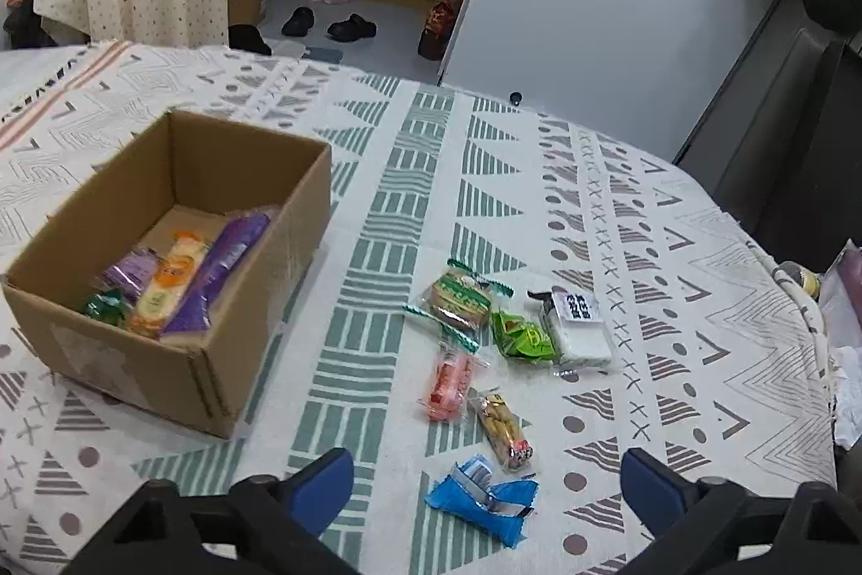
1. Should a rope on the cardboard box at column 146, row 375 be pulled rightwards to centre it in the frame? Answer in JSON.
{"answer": "yes"}
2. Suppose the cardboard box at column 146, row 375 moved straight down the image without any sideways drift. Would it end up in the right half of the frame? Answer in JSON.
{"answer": "no"}
